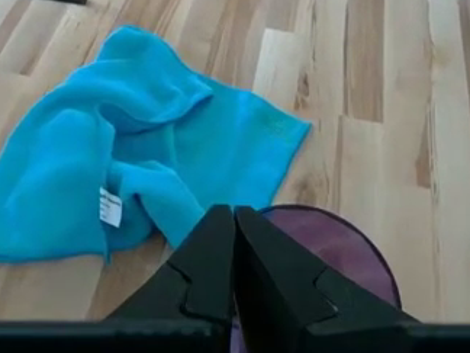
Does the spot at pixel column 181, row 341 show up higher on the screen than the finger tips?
nope
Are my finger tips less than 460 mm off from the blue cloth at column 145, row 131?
yep
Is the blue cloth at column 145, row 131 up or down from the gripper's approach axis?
down
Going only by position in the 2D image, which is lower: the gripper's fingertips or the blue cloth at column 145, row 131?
the gripper's fingertips
